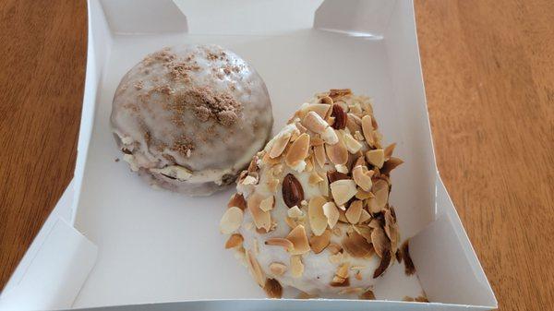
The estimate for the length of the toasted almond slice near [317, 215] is 21 millimeters.
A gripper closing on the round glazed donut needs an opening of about 95 millimeters.
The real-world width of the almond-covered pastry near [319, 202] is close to 89 millimeters.
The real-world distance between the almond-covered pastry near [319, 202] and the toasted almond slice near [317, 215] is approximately 7 millimeters.
